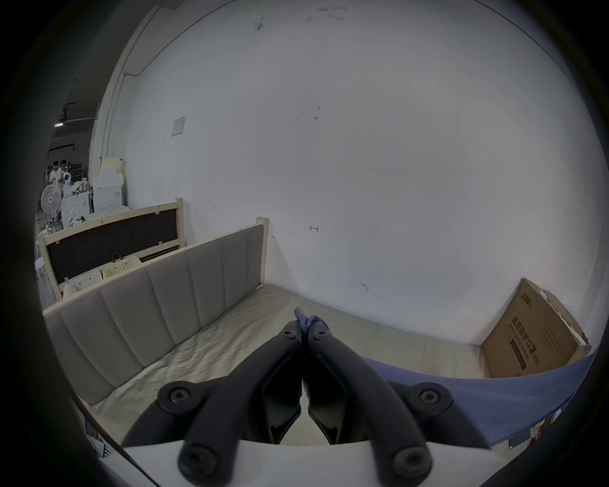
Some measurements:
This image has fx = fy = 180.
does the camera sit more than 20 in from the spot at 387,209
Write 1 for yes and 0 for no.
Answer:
1
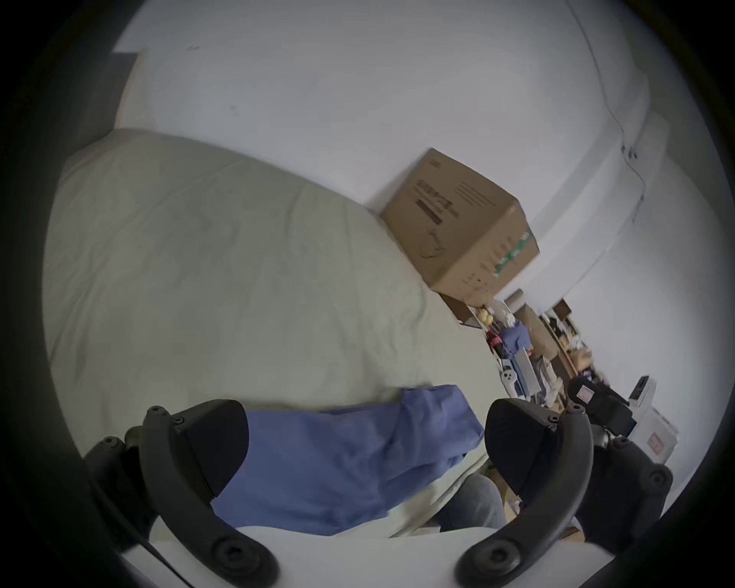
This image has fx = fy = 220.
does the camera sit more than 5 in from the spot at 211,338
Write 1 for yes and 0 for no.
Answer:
1
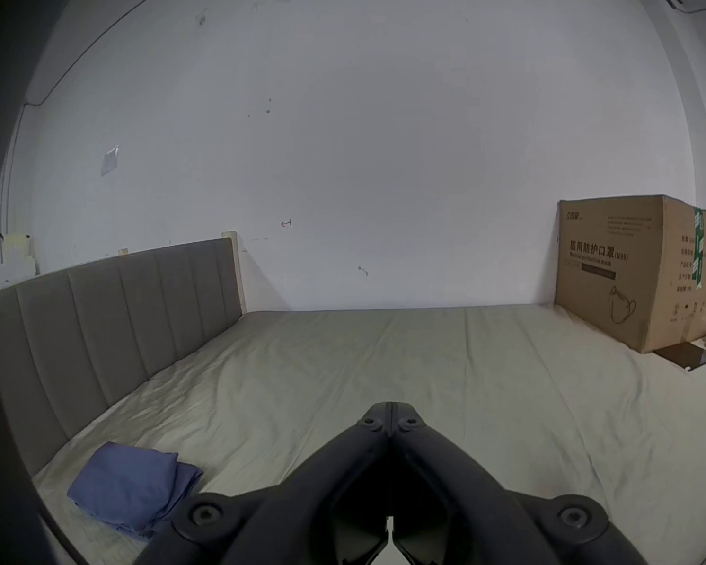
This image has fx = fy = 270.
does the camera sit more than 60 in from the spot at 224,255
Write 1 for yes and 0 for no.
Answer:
0
